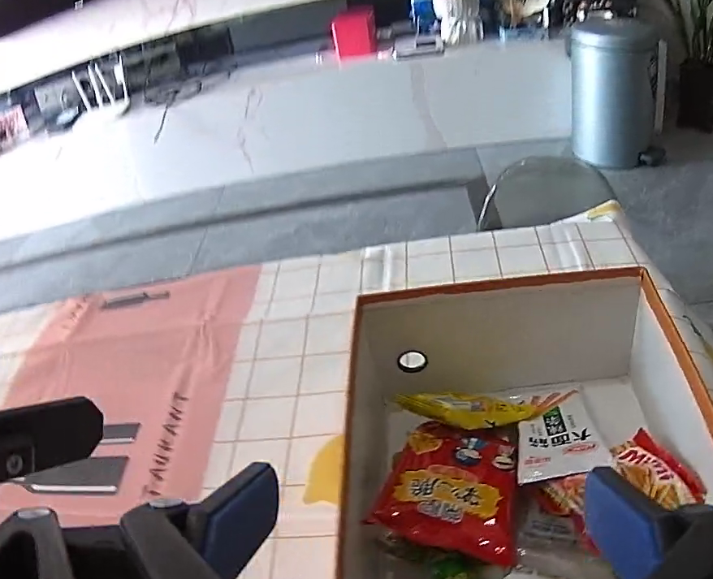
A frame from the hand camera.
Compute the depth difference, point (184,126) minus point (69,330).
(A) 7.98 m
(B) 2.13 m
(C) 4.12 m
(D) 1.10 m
D
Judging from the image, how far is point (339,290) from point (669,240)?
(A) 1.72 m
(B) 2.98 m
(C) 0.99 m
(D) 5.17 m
C
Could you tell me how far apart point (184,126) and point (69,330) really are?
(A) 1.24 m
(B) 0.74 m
A
